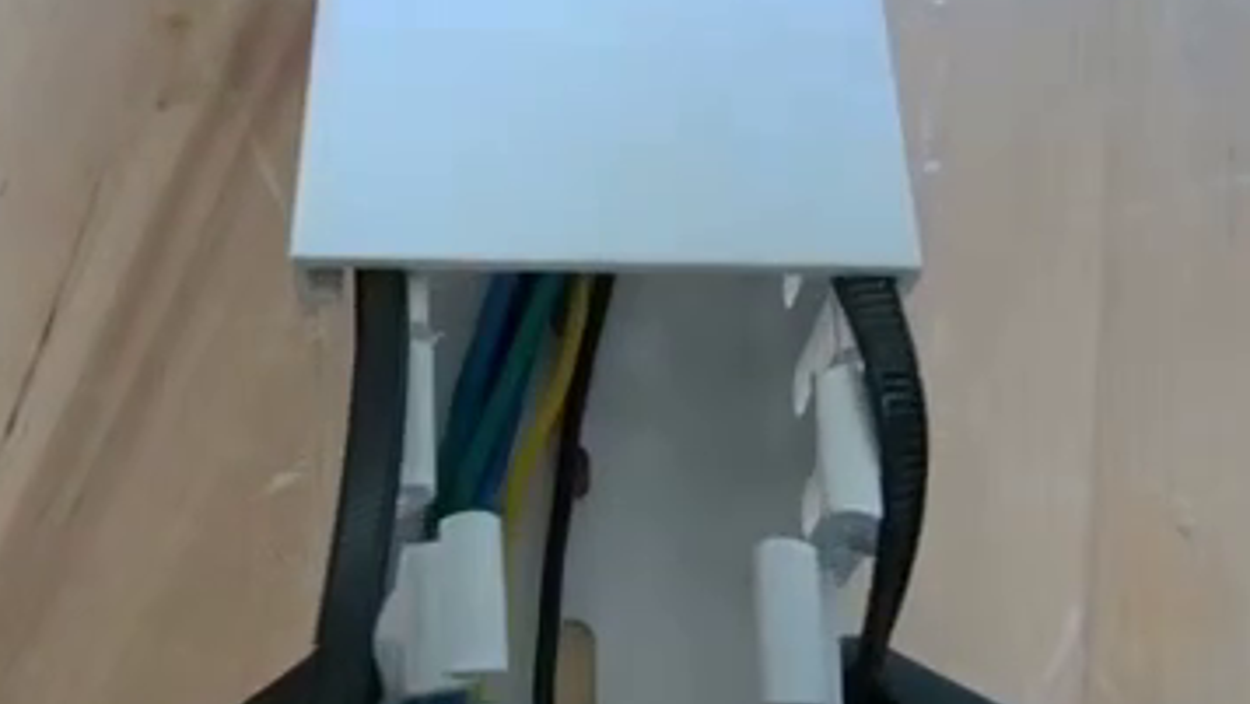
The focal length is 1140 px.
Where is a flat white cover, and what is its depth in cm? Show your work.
Location: (600, 50)
Edge pixels: (313, 66), (891, 66)
Size in the image = 891 − 313 = 578 px
Physical size ≈ 5.3 cm
Depth = focal length × physical size / size in the image = 1140 × 5.3 / 578 = 10.5 cm
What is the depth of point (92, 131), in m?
0.170
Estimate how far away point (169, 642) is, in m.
0.141
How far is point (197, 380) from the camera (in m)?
0.154
